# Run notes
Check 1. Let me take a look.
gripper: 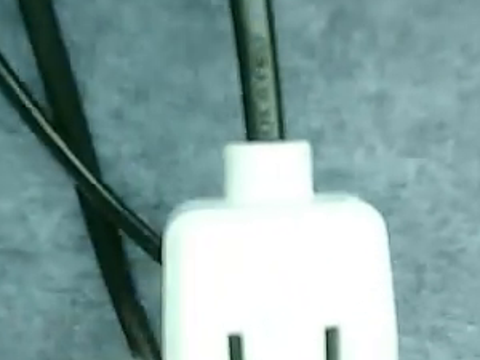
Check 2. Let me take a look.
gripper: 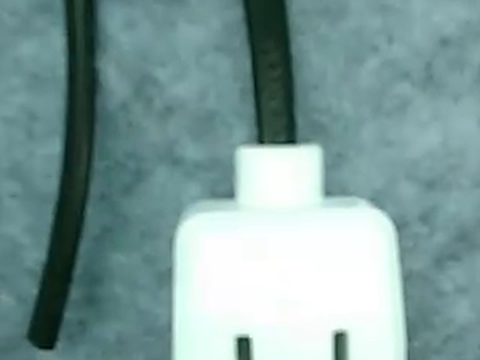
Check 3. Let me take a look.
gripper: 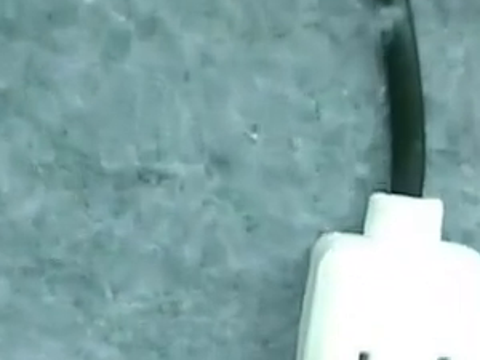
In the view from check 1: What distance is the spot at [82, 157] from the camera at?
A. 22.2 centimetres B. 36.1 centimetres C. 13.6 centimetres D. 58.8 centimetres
C
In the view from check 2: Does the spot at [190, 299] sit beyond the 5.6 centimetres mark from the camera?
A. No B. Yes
B
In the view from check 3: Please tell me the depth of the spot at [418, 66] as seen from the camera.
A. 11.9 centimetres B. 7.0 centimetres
A
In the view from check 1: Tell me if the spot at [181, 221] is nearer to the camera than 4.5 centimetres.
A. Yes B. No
B
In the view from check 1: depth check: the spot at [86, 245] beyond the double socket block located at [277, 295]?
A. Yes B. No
A
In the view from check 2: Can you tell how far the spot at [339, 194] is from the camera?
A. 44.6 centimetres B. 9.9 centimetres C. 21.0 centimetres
B
